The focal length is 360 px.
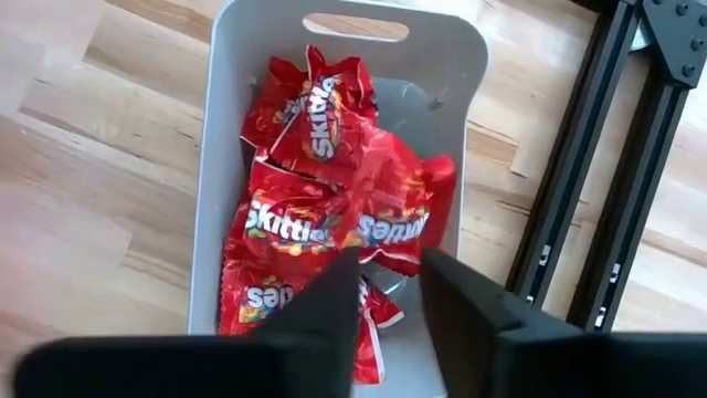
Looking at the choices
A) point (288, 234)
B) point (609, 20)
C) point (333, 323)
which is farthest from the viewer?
point (609, 20)

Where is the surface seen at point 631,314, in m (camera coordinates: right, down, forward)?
(0.204, 0.087, 0.267)

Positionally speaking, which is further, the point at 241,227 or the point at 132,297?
the point at 132,297

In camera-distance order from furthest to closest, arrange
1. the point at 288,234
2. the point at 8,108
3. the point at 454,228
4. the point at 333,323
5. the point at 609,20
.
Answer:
1. the point at 609,20
2. the point at 8,108
3. the point at 454,228
4. the point at 288,234
5. the point at 333,323

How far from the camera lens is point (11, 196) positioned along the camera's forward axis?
0.755 feet

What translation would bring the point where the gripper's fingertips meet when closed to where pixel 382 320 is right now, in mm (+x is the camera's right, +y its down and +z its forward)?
(2, 51, 97)

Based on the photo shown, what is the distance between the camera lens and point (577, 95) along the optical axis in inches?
10.61

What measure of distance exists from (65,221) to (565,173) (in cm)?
34.3

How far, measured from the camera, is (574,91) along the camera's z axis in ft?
0.896

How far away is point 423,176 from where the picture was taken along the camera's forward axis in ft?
0.670

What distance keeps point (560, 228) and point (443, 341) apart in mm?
211

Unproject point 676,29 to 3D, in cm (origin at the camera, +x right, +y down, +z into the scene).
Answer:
(23.3, -12.5, 26.2)

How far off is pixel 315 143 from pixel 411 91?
0.316ft

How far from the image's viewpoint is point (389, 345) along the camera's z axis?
0.795ft

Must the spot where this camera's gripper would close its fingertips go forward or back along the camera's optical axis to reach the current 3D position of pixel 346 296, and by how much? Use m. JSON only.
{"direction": "back", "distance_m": 0.036}

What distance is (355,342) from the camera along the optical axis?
0.085 meters

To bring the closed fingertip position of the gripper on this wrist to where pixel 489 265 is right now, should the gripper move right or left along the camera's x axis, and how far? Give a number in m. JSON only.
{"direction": "right", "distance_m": 0.085}

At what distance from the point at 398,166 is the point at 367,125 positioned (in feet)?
0.092

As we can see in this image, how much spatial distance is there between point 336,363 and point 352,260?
0.113ft

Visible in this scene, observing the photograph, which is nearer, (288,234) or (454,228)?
(288,234)

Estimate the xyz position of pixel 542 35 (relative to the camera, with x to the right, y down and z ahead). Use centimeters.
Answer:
(14.0, -12.5, 27.2)

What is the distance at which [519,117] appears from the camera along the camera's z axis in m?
0.269

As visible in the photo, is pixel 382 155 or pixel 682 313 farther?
pixel 682 313

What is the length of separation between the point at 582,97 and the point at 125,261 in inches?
13.43

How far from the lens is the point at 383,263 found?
0.647 feet

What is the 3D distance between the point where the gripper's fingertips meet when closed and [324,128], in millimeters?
104

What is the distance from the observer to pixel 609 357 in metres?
0.035
